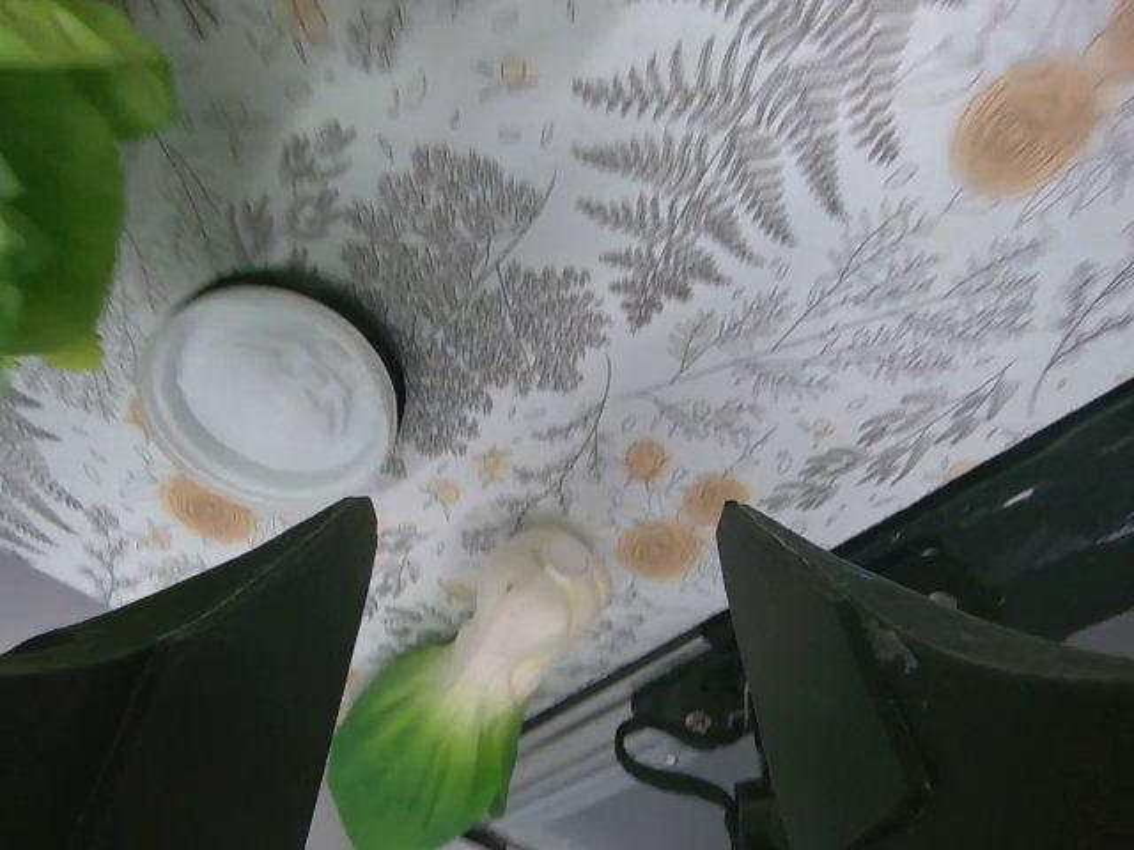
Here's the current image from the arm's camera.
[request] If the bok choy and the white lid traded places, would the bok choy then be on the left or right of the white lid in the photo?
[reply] left
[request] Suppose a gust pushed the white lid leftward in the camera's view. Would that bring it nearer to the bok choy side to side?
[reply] no
